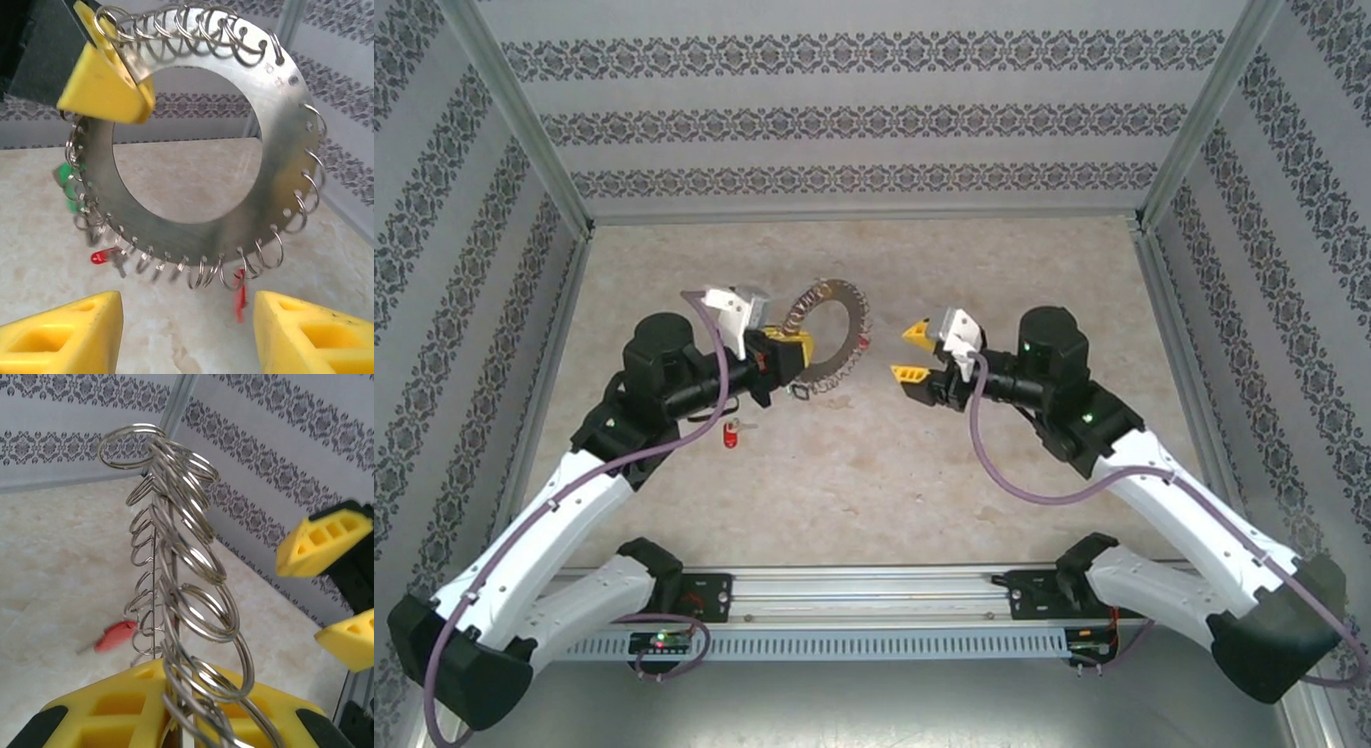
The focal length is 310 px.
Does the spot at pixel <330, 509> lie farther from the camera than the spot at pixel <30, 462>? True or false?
false

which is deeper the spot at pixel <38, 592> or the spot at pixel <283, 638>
the spot at pixel <283, 638>

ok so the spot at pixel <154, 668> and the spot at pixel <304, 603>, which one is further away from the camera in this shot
the spot at pixel <304, 603>

